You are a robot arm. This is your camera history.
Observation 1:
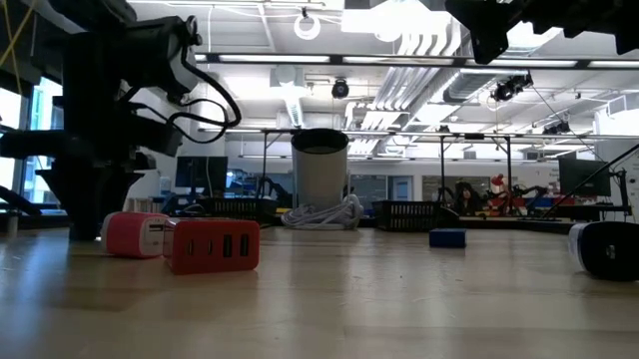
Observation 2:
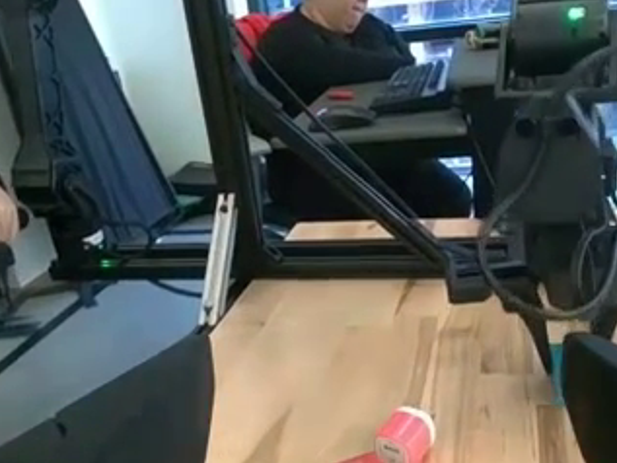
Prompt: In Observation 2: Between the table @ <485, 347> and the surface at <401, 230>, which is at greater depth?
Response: Between the table @ <485, 347> and the surface at <401, 230>, the more distant from the lens is the surface at <401, 230>.

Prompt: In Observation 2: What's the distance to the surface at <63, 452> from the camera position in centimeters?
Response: Along the camera's viewing axis, the surface at <63, 452> is 6.5 cm out.

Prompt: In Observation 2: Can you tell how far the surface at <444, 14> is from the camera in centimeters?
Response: The surface at <444, 14> lies at roughly 336.2 cm from the camera.

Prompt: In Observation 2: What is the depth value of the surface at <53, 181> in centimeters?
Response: The camera sees the surface at <53, 181> at a depth of 74.6 cm.

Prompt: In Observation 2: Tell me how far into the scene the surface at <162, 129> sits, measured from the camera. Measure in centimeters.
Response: From where the picture was taken, the surface at <162, 129> is about 348.5 cm away.

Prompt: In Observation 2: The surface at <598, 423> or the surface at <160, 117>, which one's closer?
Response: When the surface at <160, 117> and the surface at <598, 423> are compared by distance to the camera, the closer is the surface at <598, 423>.

